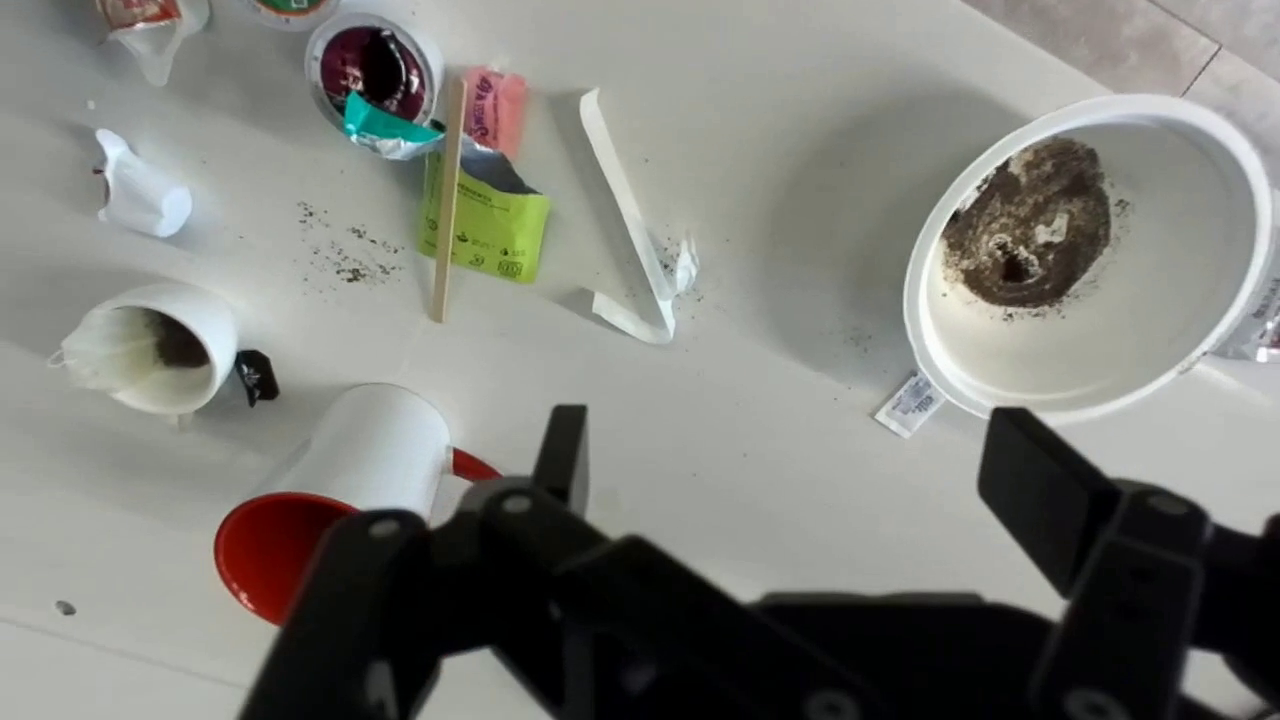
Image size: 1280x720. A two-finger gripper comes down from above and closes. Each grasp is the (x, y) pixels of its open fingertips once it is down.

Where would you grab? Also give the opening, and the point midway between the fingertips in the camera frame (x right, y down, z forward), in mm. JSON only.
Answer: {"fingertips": [[96, 277], [237, 402]], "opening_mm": 84, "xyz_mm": [-235, -10, 364]}

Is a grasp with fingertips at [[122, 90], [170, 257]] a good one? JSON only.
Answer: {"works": false, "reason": "blocked"}

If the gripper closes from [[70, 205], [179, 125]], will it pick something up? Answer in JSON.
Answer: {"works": true}

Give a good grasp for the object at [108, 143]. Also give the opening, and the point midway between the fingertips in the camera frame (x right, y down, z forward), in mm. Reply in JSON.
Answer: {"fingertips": [[85, 160], [210, 194]], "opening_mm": 57, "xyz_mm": [-237, -88, 351]}

